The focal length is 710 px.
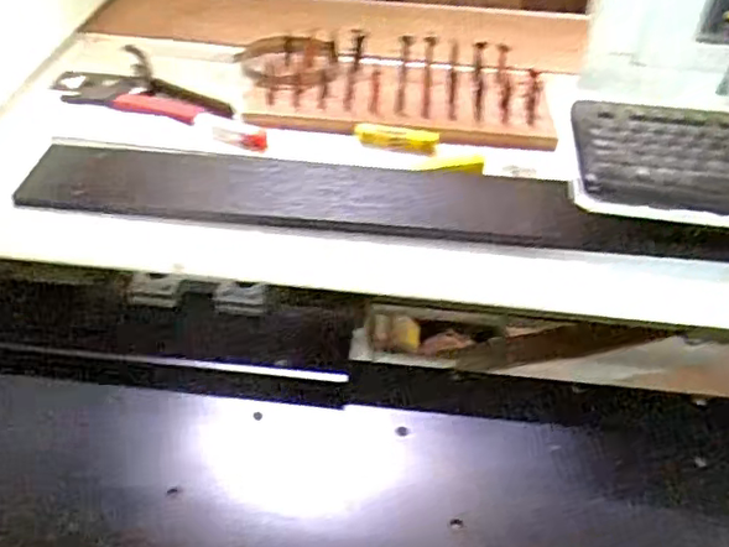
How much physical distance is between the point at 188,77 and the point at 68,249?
36.7 centimetres

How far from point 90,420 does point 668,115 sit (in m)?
0.660

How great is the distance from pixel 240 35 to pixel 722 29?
0.689 m

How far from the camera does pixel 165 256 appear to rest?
74.8 centimetres

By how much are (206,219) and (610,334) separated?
0.873 metres

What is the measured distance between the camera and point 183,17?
1138mm

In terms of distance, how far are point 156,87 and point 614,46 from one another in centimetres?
59.4

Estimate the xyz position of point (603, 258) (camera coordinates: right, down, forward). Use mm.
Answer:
(281, -18, 836)

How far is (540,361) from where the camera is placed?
143.5 centimetres

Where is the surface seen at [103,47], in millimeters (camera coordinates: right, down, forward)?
(-379, -328, 1024)

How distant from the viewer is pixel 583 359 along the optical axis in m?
1.381

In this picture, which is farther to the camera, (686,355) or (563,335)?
(563,335)

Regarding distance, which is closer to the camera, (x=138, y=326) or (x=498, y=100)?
(x=138, y=326)

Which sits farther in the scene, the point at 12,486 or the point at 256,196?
the point at 256,196

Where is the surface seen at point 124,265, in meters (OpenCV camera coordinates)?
(-0.251, -0.008, 0.739)

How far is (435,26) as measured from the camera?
1.095 metres

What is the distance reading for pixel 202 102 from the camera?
36.70 inches

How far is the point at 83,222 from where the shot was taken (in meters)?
0.743

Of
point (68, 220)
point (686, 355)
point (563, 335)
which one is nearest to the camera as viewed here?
point (68, 220)

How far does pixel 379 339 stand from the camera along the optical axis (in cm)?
163.0

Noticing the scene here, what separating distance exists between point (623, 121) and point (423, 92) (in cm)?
29.1

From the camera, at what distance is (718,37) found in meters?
0.779

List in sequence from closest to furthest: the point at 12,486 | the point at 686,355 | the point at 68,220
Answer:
the point at 12,486 → the point at 68,220 → the point at 686,355
